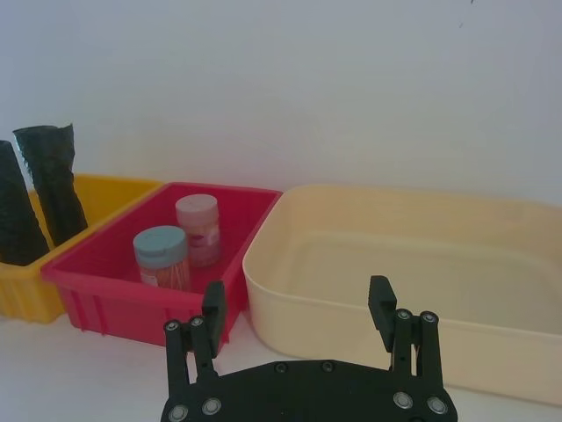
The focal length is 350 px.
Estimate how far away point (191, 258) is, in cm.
42.6
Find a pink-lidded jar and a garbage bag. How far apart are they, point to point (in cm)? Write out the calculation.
Pink-lidded jar: at (196, 210), depth ≈ 39.8 cm
Garbage bag: at (46, 145), depth ≈ 41.4 cm
Gap across the image ≈ 20.2 cm
Depth gap = 41.4 − 39.8 = 1.6 cm
Total distance = √(gap across the image² + depth gap²) = √(20.2² + 1.6²) = 20.3 cm
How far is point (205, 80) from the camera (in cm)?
50.6
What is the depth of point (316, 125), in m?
0.50
